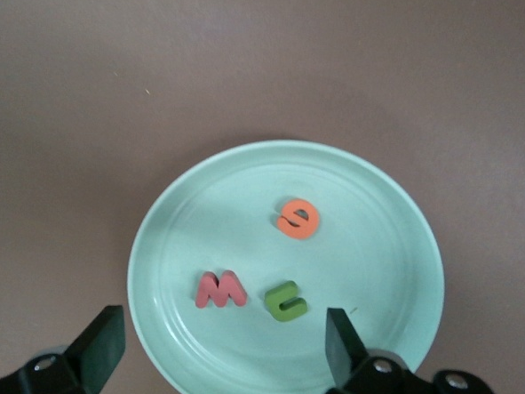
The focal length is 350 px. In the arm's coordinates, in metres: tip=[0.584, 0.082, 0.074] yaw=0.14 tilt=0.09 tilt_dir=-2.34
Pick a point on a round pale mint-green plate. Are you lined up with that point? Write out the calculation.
Round pale mint-green plate: at (369, 262)
Where the gripper would land: (241, 259)
Offset right in the image ≈ 0.086 m
Offset up in the image ≈ -0.002 m
Image right, in the arm's axes = (cos(yaw), sin(yaw)) = (cos(0.14), sin(0.14)) = (0.990, 0.140)
Image up, in the arm's axes = (-sin(yaw), cos(yaw)) = (-0.140, 0.990)
Move = offset right · image right + offset up · image up = 0.086 · (0.990, 0.140) + (-0.002) · (-0.140, 0.990) = (0.085, 0.010) m
Goal = tip + move = (0.584, 0.082) + (0.085, 0.010) = (0.669, 0.092) m
Length of the move = √(0.085² + 0.010²) = 0.086 m
Lined up (within 0.02 m)? 0.086 ≥ 0.02, so no
